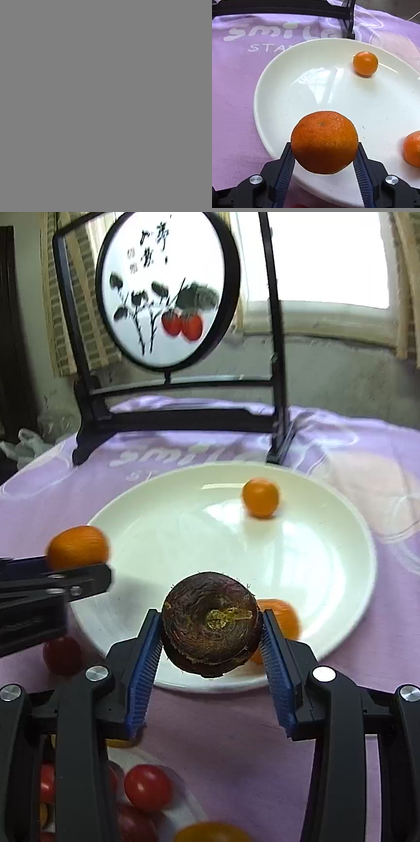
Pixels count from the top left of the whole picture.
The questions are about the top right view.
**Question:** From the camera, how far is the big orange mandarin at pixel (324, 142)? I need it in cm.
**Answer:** I'd estimate 9.3 cm.

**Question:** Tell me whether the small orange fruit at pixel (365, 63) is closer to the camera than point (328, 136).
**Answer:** no

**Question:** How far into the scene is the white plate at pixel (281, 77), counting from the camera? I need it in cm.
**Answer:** 21.9 cm from the camera.

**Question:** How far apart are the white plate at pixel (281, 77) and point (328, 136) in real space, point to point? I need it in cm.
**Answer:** Straight line: 14.5 cm.

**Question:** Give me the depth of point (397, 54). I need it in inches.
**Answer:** That's 12.5 in.

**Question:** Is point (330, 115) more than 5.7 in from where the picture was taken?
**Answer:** no

